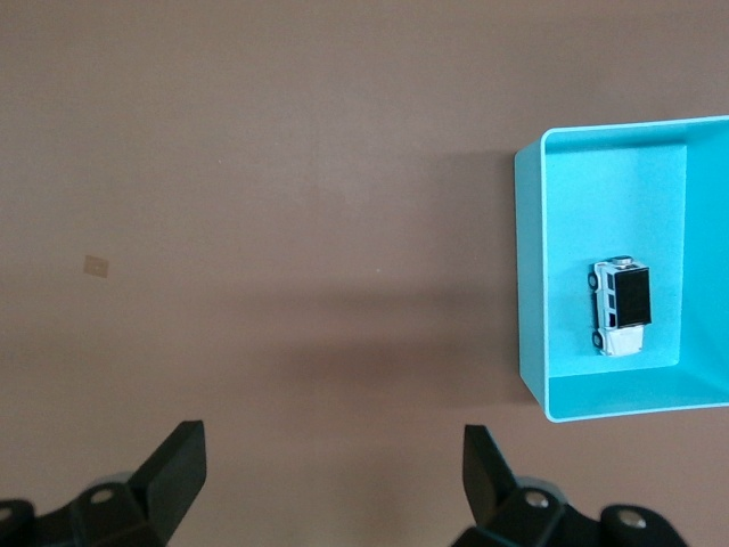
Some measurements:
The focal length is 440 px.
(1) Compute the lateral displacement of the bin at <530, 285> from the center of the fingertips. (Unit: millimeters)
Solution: Around 206 millimeters to the right.
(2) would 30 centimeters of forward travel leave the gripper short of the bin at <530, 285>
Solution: Yes
